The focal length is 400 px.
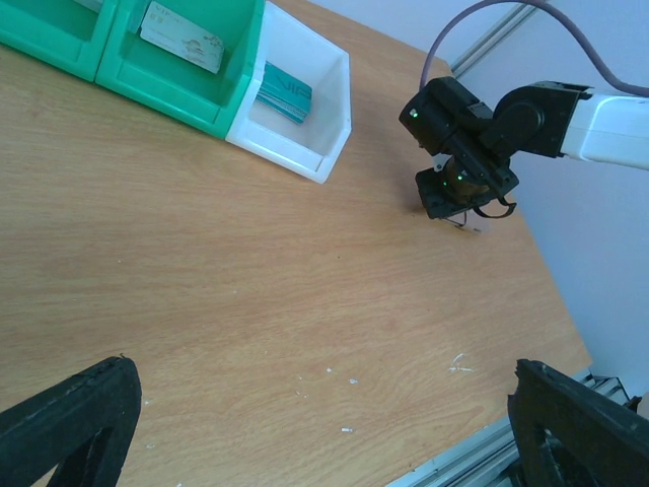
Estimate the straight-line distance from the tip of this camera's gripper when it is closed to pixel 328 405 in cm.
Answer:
29.5

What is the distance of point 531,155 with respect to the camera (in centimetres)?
80.5

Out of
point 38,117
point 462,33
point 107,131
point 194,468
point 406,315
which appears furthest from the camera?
point 462,33

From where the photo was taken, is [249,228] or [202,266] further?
[249,228]

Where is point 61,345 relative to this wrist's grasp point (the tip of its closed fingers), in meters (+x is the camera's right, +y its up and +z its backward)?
(-0.179, -0.038, -0.174)

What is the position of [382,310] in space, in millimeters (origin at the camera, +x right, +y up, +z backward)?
(71, -81, -456)

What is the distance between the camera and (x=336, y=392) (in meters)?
0.376

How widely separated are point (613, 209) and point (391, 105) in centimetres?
43.5

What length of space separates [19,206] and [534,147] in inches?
16.84

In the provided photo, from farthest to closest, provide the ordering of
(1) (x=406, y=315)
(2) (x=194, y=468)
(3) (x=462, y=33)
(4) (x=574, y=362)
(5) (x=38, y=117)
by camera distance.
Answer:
(3) (x=462, y=33) > (4) (x=574, y=362) > (1) (x=406, y=315) > (5) (x=38, y=117) > (2) (x=194, y=468)

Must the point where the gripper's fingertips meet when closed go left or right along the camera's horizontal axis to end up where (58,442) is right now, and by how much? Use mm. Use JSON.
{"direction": "left", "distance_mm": 46}

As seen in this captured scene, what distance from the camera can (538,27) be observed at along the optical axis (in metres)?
0.800

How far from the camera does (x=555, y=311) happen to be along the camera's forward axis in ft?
2.270

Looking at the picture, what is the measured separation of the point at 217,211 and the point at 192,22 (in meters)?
0.245

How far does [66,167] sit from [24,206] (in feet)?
0.153

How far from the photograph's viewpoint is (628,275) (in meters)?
0.683

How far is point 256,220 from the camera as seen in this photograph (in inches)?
16.03

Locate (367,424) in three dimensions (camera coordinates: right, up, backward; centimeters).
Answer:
(4.5, -17.7, -38.0)

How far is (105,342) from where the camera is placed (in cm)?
28.5

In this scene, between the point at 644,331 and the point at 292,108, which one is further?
the point at 644,331

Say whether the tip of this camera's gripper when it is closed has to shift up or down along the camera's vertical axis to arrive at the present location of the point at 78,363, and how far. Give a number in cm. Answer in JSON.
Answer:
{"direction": "down", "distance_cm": 5.1}

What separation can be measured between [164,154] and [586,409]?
0.384 meters

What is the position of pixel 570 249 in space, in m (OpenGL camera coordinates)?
(0.475, -0.016, -0.751)

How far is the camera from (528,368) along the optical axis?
0.086 meters

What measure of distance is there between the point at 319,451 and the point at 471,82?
87.4cm

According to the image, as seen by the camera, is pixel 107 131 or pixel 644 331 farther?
pixel 644 331

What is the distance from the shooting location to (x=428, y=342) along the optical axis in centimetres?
47.7
